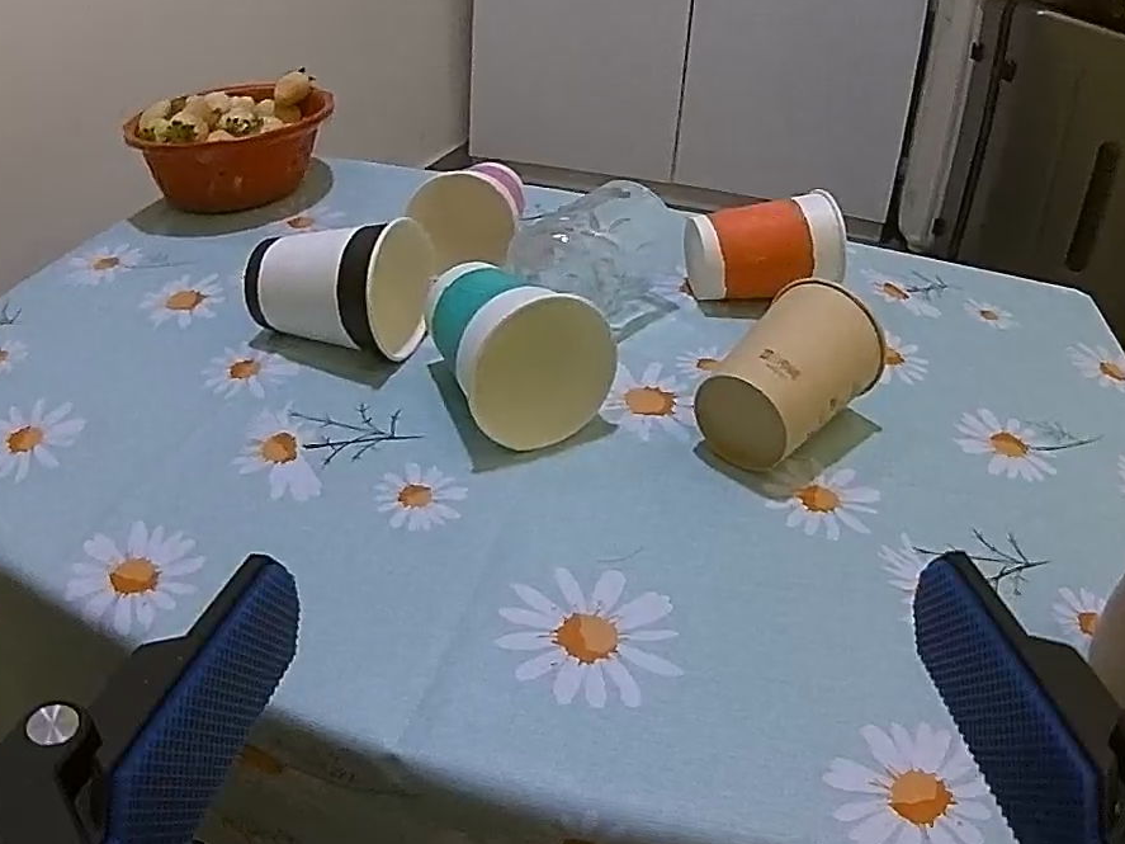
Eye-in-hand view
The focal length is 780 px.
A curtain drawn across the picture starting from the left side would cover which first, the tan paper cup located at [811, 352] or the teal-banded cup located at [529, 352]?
the teal-banded cup
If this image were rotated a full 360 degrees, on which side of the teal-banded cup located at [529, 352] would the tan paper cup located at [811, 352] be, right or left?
right
